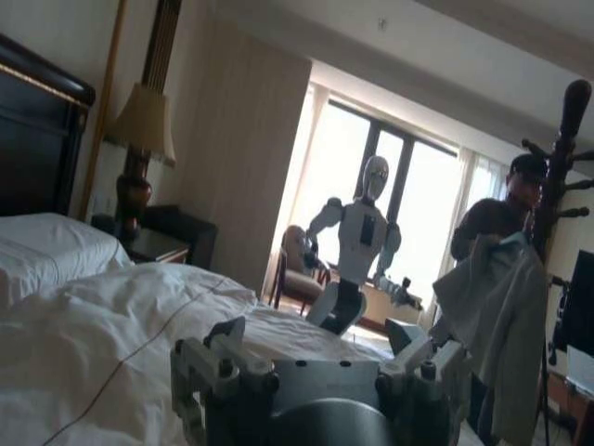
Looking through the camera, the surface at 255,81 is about 3.45 m away.
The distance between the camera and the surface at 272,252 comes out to 3.63 m.
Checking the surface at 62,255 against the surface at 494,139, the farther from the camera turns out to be the surface at 494,139.
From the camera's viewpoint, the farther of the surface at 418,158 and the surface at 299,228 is the surface at 418,158.
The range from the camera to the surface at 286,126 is 3.51 m.
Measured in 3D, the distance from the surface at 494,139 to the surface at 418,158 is 1.28 m.
